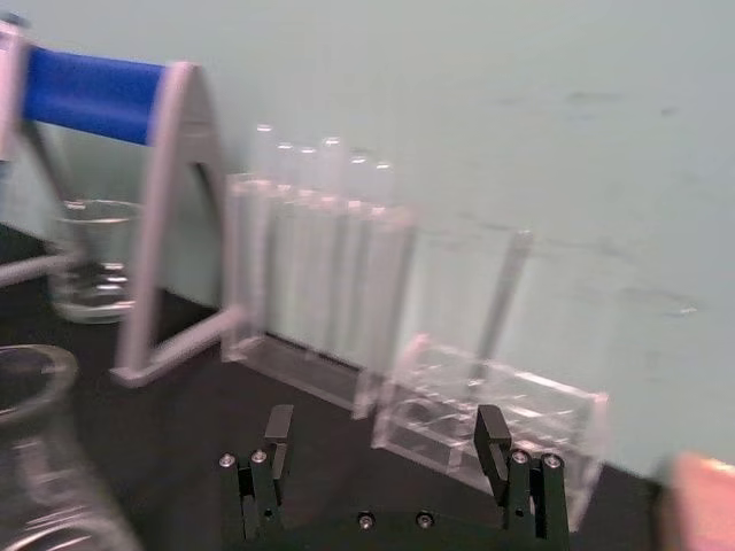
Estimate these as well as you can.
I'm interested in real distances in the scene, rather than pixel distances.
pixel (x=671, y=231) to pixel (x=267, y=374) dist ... 35.9 centimetres
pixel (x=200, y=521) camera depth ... 29.2 centimetres
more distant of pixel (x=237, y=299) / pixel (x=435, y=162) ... pixel (x=237, y=299)
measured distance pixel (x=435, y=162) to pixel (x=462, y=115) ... 4.3 centimetres
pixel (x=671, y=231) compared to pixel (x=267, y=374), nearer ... pixel (x=671, y=231)
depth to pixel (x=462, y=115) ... 35.9 centimetres
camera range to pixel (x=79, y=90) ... 41.2 centimetres
